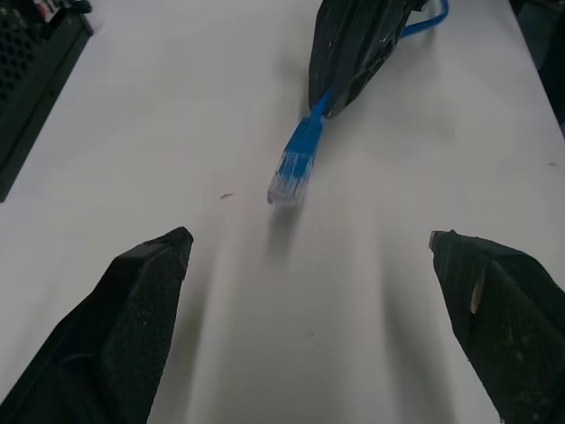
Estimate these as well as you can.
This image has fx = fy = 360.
### Where along the depth axis is point (302, 142), counting from the camera?
Point (302, 142) sits about 13.9 cm away.

### For my depth test, please say which of point (388, 200) and point (490, 280) is the farther object.
Point (388, 200).

### So is point (23, 319) further from the camera than 9 cm, would you say?
yes

### Is point (13, 59) at a shallower depth than point (328, 258)?
no

### I want to know how far point (5, 376) is from the camera.
13.7 cm, roughly.

### How far is point (302, 142) away from point (388, 200)?
5.5 cm

### how far is point (23, 319) from point (328, 258) in real life
Just about 13.4 cm.

